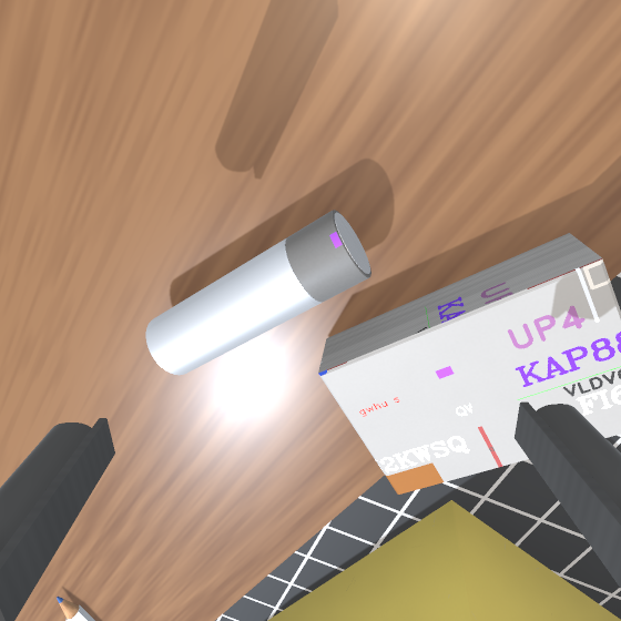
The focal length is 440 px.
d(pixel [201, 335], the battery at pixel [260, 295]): 2.3cm.
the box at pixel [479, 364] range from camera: 11.7cm.
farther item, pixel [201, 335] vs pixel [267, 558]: Pixel [267, 558].
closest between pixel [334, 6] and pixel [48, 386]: Pixel [334, 6].
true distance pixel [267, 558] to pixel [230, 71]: 20.0cm.
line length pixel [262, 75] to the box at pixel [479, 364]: 9.5cm.
